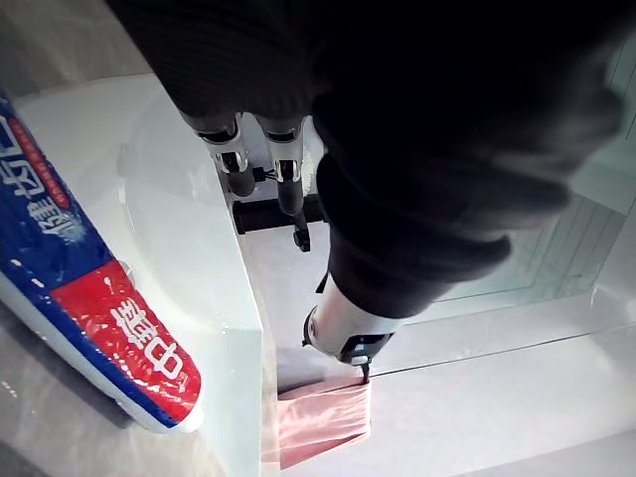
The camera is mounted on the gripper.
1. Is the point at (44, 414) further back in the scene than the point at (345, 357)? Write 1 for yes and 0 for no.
0
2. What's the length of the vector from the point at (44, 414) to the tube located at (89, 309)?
My estimate is 3.7 cm.
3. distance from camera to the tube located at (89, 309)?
Somewhere near 10.5 cm.
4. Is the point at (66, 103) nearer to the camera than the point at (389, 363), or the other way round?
The point at (66, 103), by the look of it.
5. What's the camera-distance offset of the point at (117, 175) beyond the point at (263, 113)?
28.4 cm.
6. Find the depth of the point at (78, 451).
Around 11.2 cm.
